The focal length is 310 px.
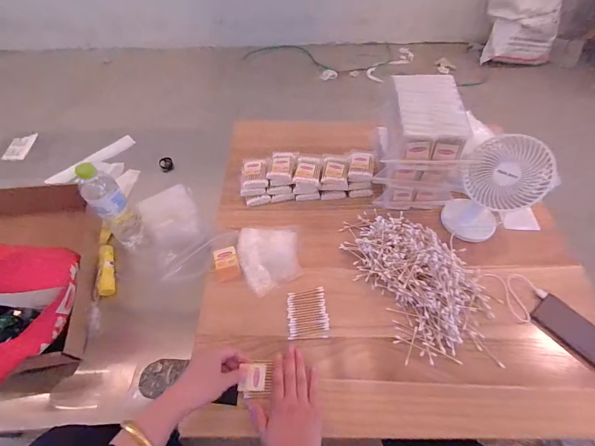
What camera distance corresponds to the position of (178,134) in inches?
95.85

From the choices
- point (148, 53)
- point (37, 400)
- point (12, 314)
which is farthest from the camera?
point (148, 53)

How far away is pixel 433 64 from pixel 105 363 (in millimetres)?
2368

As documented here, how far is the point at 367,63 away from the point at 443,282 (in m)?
1.98

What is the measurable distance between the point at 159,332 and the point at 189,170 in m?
2.05

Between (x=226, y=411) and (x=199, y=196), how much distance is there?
2.08 meters

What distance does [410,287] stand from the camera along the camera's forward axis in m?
0.59

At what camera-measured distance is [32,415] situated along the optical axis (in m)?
0.57

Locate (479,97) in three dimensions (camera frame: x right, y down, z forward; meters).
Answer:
(1.189, -0.819, 2.045)

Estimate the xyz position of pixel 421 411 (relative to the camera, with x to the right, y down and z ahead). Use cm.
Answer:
(20.4, 31.0, 51.6)

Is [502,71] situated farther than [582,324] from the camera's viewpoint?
Yes

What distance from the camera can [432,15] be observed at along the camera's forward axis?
2178 millimetres

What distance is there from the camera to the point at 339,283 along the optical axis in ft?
2.11

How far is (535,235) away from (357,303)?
423 mm

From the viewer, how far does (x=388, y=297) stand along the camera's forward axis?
0.61 meters

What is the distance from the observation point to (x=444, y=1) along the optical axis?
6.889 ft

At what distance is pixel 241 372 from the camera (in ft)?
1.66

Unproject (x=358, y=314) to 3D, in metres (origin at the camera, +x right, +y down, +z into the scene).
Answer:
(0.120, 0.180, 0.613)

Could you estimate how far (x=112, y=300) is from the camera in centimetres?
67.2

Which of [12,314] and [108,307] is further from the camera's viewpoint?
[108,307]

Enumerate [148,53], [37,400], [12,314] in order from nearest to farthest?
[12,314]
[37,400]
[148,53]

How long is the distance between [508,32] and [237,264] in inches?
93.27

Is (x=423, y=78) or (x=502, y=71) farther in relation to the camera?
(x=502, y=71)
